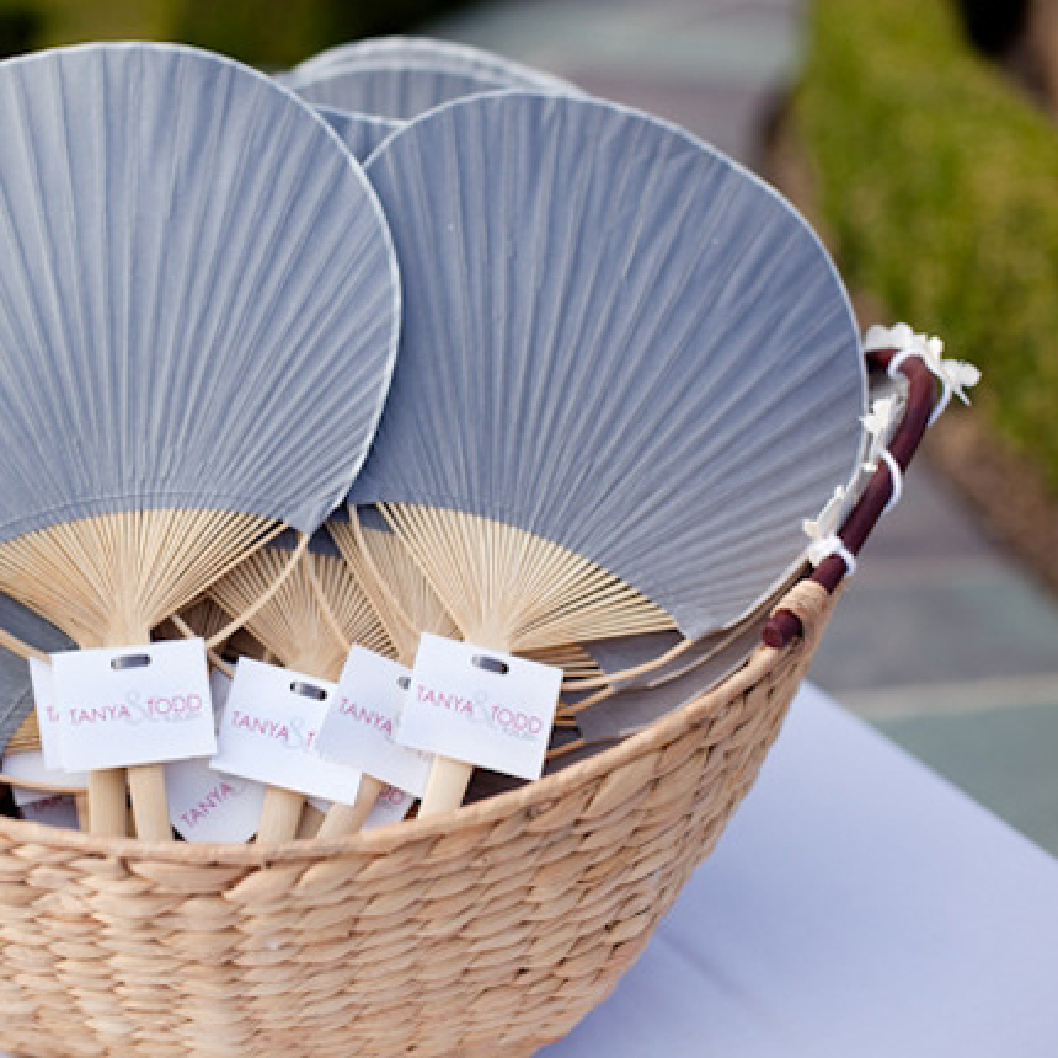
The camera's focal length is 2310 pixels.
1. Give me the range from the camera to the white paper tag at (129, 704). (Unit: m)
0.936
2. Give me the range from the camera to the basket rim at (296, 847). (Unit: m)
0.824
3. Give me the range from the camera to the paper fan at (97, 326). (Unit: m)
1.015
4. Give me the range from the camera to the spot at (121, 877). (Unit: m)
0.827
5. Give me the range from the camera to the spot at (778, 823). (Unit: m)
1.142
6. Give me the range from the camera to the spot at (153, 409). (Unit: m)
1.015
